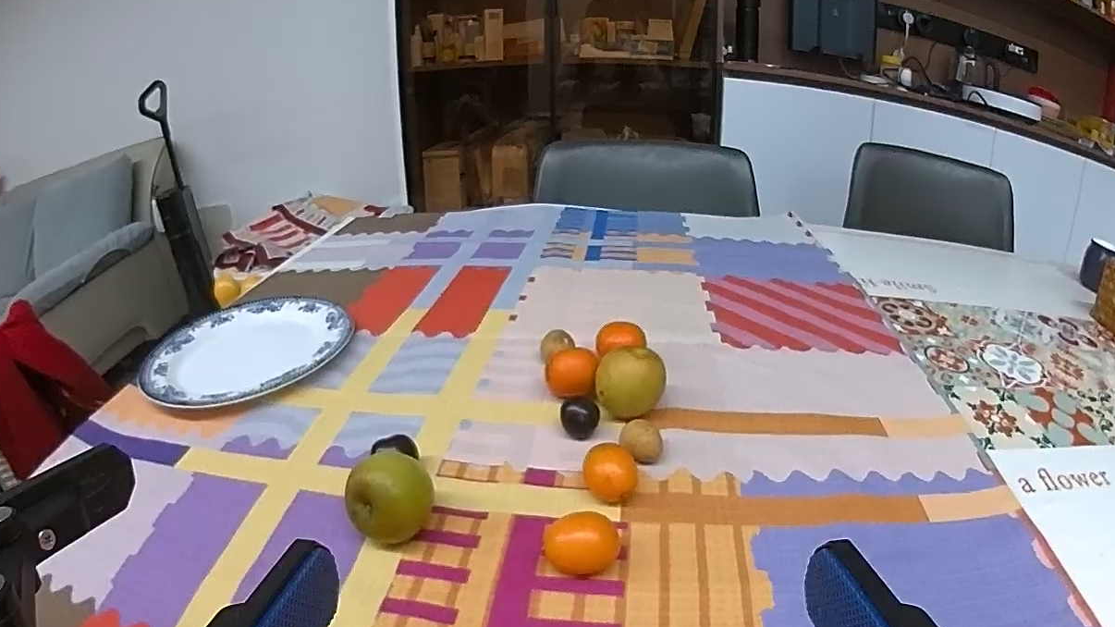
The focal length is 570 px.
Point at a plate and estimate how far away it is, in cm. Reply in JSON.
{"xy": [241, 352], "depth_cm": 47.4}
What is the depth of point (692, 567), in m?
0.278
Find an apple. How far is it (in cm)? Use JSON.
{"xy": [390, 490], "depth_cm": 27.2}
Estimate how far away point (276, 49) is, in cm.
153.3
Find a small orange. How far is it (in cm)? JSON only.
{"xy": [611, 473], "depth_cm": 31.1}
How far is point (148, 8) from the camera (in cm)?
141.2
